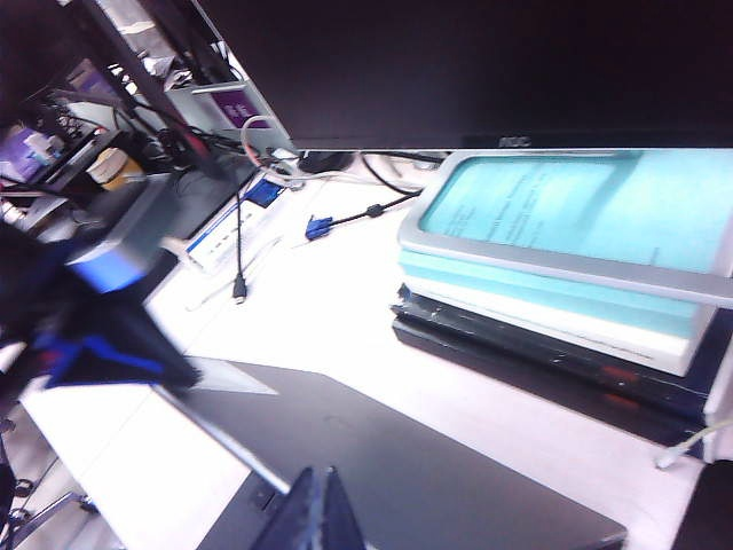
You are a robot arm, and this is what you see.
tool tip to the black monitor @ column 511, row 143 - 32.5 centimetres
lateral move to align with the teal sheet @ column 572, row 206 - right 16.7 centimetres
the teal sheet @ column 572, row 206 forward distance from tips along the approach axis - 33.9 centimetres
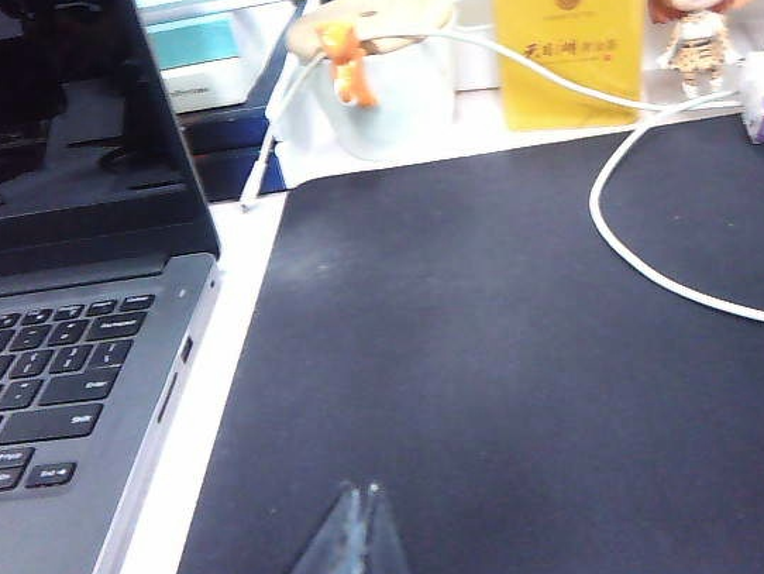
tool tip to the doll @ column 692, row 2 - 35.6 centimetres
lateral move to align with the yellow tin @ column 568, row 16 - right 8.3 centimetres
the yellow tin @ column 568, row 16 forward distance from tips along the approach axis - 31.9 centimetres
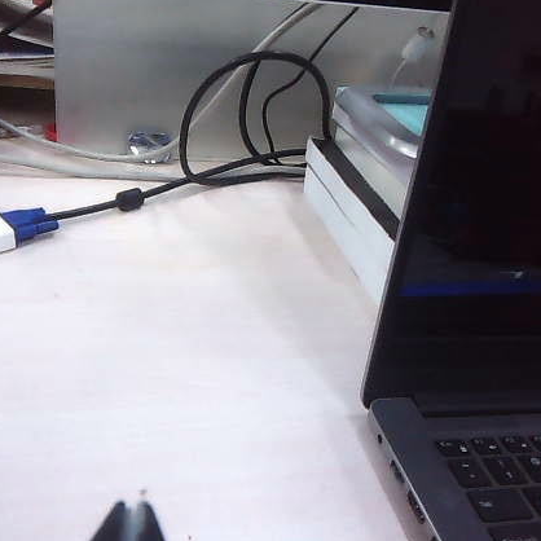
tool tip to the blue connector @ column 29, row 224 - 34.8 centimetres
